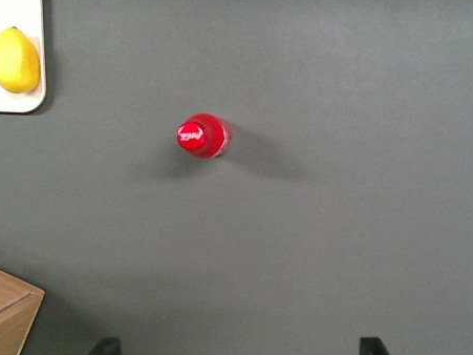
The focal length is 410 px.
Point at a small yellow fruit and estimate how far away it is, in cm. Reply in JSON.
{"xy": [16, 63], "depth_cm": 51.0}
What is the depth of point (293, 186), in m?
0.586
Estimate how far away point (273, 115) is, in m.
0.569
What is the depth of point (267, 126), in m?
0.572
